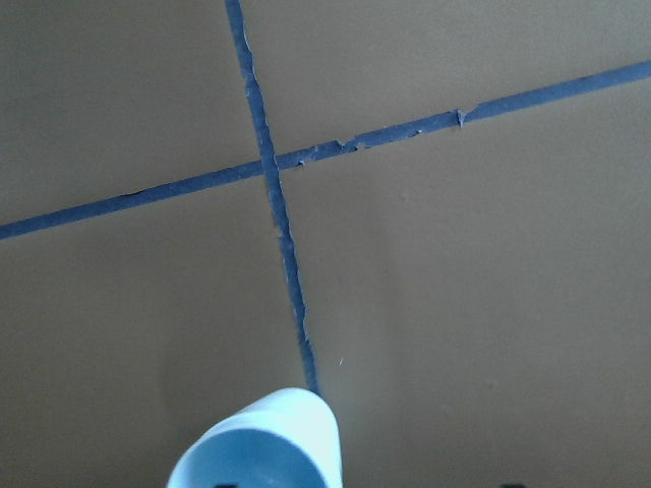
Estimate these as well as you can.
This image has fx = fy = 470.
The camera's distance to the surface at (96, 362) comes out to 319 millimeters.
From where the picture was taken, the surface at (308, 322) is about 304 millimeters away.
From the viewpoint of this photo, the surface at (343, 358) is 300 millimeters away.
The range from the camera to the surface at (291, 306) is 306 millimeters.
